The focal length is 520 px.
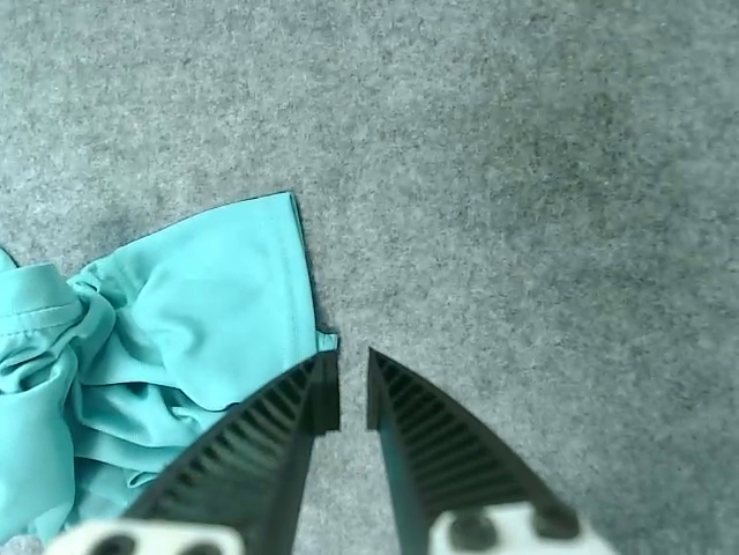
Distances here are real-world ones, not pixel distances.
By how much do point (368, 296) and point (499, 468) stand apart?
0.573 feet

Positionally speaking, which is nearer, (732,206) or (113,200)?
(732,206)

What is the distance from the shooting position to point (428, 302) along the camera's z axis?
0.26 meters

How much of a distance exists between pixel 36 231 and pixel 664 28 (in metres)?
0.33

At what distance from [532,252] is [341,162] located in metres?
0.10

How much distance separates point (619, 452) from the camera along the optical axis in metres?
0.25

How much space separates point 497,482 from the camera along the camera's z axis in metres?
0.09

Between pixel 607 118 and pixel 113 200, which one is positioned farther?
pixel 113 200

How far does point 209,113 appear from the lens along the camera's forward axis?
268 mm

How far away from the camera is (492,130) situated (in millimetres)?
252

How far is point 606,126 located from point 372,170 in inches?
4.41

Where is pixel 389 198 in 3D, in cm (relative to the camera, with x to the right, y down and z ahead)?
(1.1, -4.0, 25.9)

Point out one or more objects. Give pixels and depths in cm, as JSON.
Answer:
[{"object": "crumpled teal shirt", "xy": [149, 347], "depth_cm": 25.5}]

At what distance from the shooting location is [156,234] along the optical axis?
0.27m

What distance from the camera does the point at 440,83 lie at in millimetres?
254

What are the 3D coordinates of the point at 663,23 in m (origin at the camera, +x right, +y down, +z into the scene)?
(0.136, -0.117, 0.240)

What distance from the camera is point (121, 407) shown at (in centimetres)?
25.5
